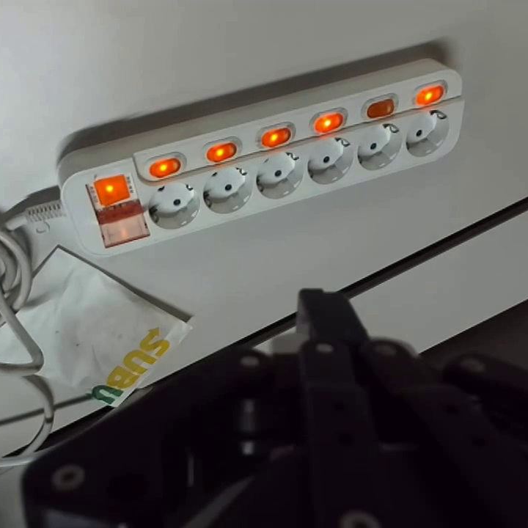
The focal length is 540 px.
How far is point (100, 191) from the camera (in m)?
0.376
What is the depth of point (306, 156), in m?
0.408
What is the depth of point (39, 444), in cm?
54.3
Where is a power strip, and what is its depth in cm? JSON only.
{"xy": [165, 182], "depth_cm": 38.3}
